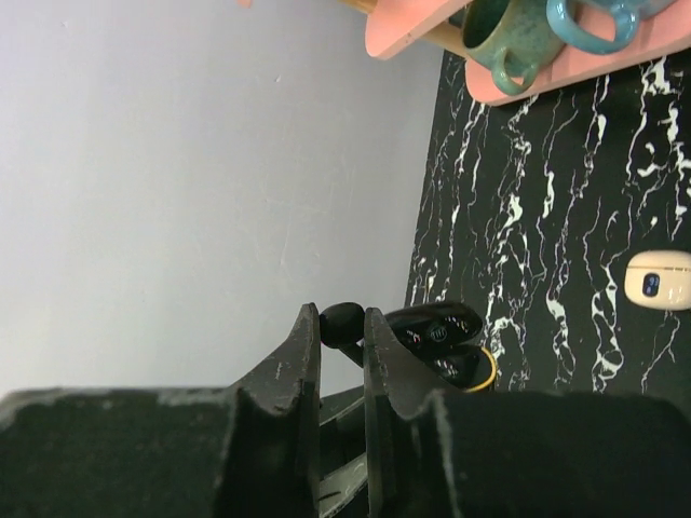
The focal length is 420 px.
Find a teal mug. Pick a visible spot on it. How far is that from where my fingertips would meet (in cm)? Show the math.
Where the fingertips would meet: at (344, 318), depth ≈ 14.9 cm
Teal mug: at (510, 38), depth ≈ 42.0 cm
Forward = object depth - fingertip depth = 42.0 - 14.9 = 27.1 cm
Right of the fingertips ≈ 16.3 cm
Down from the fingertips ≈ -24.5 cm
Distance = √(forward² + right² + down²) = √(27.1² + 16.3² + (-24.5)²) = 40.0 cm
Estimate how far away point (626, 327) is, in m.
0.359
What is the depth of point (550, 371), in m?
0.424
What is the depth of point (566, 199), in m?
0.444
